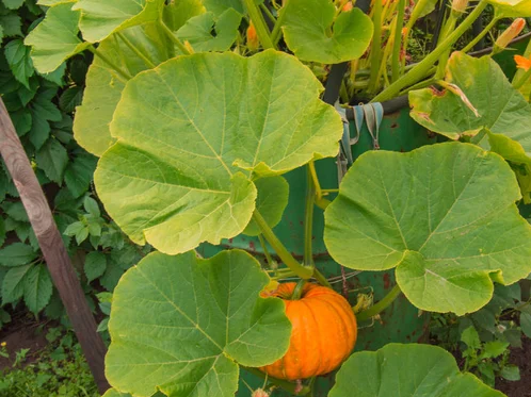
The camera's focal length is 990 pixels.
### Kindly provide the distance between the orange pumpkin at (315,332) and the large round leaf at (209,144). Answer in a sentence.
Between the orange pumpkin at (315,332) and the large round leaf at (209,144), the distance is 358 millimeters.

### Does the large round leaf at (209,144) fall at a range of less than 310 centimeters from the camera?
yep

